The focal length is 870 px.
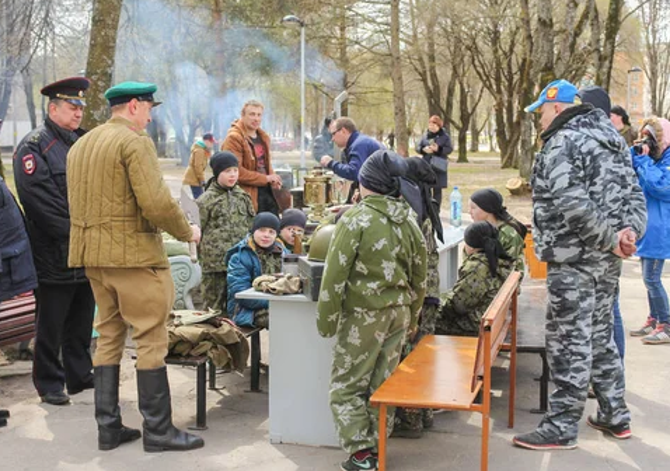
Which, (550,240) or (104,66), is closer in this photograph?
(550,240)

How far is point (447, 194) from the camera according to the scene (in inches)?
975

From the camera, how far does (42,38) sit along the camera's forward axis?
13180 millimetres

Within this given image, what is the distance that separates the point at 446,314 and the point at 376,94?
114 feet

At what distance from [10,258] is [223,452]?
70.3 inches

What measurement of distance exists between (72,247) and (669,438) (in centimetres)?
365

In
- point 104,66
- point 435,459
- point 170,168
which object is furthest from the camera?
point 170,168

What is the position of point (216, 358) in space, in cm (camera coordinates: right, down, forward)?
(-74, 77, 546)

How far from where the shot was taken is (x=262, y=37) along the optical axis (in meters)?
32.3

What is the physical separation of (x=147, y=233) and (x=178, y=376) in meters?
2.06

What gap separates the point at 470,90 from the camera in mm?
50755

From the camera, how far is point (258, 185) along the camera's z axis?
8212mm

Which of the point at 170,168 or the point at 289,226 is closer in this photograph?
the point at 289,226

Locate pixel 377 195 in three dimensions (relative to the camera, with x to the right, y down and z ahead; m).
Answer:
(0.22, -0.21, 4.50)

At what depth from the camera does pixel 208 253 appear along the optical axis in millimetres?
7020

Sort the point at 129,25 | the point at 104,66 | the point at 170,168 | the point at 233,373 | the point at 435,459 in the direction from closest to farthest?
the point at 435,459 < the point at 233,373 < the point at 104,66 < the point at 129,25 < the point at 170,168

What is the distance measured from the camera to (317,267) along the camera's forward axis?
15.9 feet

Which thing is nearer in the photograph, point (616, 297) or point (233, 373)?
point (616, 297)

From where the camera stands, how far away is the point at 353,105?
1553 inches

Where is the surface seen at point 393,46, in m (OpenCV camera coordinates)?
(1.66, -5.40, 24.91)

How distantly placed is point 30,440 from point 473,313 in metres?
2.99

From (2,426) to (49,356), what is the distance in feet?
2.14

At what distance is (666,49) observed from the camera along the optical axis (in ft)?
174
